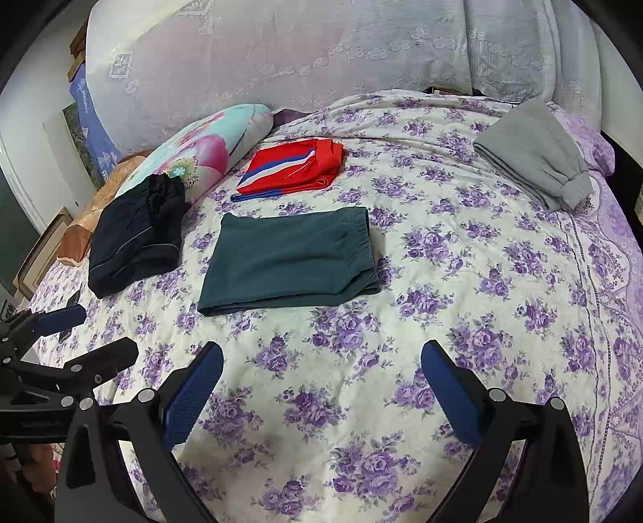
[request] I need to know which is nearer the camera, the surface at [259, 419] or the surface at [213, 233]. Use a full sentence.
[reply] Of the surface at [213, 233] and the surface at [259, 419], the one nearer the lens is the surface at [259, 419].
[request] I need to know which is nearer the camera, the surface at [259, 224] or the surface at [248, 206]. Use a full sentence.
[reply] Of the surface at [248, 206] and the surface at [259, 224], the one nearer the lens is the surface at [259, 224].
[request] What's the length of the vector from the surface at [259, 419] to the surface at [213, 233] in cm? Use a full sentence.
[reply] The segment joining the surface at [259, 419] and the surface at [213, 233] has a length of 35.3 cm.
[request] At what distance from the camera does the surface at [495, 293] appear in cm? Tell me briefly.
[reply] The depth of the surface at [495, 293] is 25.7 cm.
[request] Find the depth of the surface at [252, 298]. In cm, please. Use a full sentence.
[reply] The distance between the lens and the surface at [252, 298] is 30.8 cm.
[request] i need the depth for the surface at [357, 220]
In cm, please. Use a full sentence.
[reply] From the lens, the surface at [357, 220] is about 31.0 cm away.
